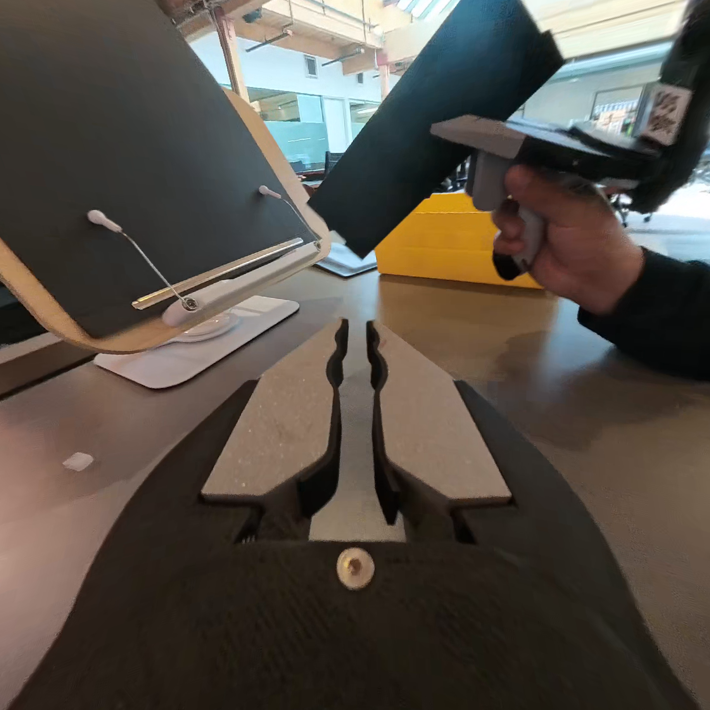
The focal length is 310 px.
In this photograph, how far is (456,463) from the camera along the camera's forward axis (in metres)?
0.071

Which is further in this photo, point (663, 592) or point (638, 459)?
point (638, 459)

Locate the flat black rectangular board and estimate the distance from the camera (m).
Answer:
[425, 111], 0.221 m

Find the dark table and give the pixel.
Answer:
[450, 365]

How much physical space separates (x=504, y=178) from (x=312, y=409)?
24.7 cm

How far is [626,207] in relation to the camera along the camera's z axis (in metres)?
3.254

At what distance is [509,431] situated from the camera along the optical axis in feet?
0.258

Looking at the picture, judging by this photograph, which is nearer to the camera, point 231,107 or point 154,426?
point 154,426

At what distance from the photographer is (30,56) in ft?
0.799

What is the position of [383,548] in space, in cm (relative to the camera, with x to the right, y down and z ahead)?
(0.5, 3.2, 5.3)

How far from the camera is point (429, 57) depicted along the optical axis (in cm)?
20.4

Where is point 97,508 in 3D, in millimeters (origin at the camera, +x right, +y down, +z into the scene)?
(-171, 102, 210)

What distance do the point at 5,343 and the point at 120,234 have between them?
172.4 cm

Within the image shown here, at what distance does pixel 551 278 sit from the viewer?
274 millimetres

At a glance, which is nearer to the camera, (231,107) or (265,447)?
(265,447)

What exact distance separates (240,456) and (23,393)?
1.391 ft

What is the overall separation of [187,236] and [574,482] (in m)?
0.354

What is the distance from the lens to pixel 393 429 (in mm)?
79

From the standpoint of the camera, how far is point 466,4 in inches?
7.40

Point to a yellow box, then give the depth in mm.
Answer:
(441,244), 461 mm
